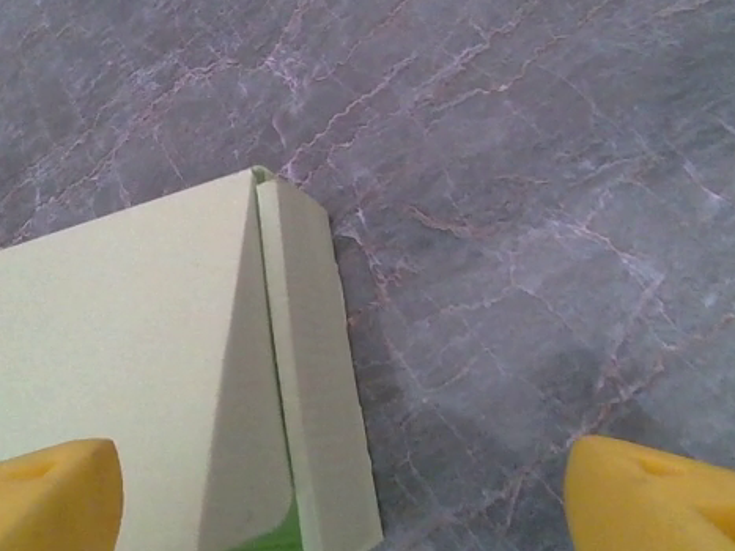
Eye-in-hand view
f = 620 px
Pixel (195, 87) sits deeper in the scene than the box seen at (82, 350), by 79 mm.
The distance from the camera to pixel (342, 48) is 213 mm.
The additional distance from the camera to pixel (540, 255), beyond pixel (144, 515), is 62 mm.
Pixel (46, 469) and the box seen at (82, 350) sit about 77 mm from each other.
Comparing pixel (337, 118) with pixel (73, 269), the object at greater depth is pixel (337, 118).
